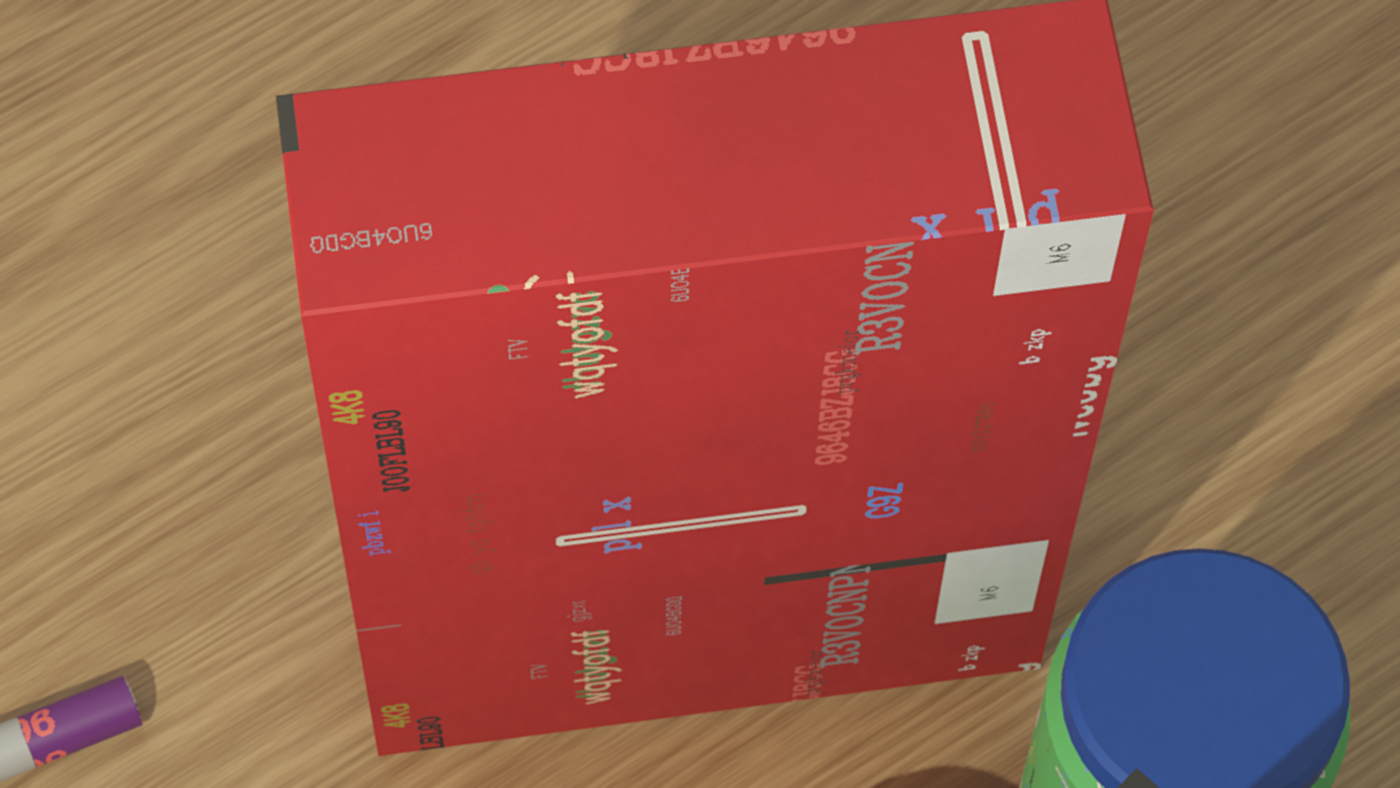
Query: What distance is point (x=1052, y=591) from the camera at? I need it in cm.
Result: The distance from the camera to point (x=1052, y=591) is 101.4 cm.
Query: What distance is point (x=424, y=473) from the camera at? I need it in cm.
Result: The distance from the camera to point (x=424, y=473) is 89.2 cm.
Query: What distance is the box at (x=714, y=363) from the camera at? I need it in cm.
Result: The distance from the camera to the box at (x=714, y=363) is 86.2 cm.
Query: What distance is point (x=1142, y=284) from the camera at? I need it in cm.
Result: The distance from the camera to point (x=1142, y=284) is 111.4 cm.
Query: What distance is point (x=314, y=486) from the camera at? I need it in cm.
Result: The distance from the camera to point (x=314, y=486) is 108.5 cm.
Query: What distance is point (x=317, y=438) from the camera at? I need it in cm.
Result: The distance from the camera to point (x=317, y=438) is 109.1 cm.
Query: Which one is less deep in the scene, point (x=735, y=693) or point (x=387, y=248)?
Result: The nearer to the camera, of point (x=735, y=693) and point (x=387, y=248), is point (x=387, y=248).
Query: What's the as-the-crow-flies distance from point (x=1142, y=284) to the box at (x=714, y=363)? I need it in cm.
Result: The Euclidean distance from point (x=1142, y=284) to the box at (x=714, y=363) measures 28.1 cm.
